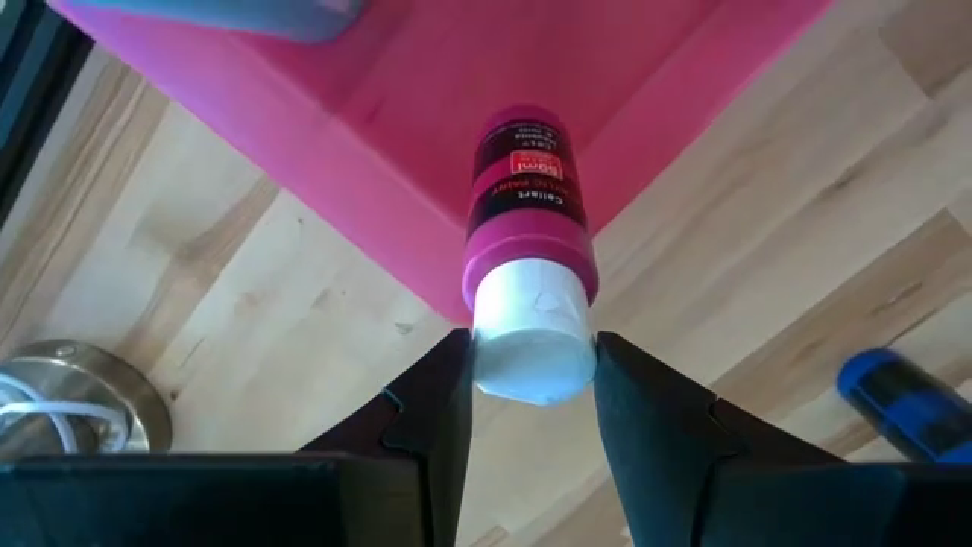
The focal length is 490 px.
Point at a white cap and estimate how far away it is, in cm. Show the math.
Position in the image: (535, 359)
Endpoints: (535, 259), (535, 403)
Size in the image = 403 - 259 = 144 px
True size ~ 3.1 cm
Depth = focal length * true size / size in the image = 490 * 3.1 / 144 = 10.5 cm
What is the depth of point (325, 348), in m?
0.255
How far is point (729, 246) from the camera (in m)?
0.223
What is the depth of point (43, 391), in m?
0.239
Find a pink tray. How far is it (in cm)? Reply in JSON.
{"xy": [356, 113], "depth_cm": 21.0}
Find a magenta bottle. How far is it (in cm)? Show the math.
Position in the image: (532, 268)
Endpoints: (465, 255), (593, 255)
Size in the image = 593 - 465 = 128 px
True size ~ 3.0 cm
Depth = focal length * true size / size in the image = 490 * 3.0 / 128 = 11.5 cm
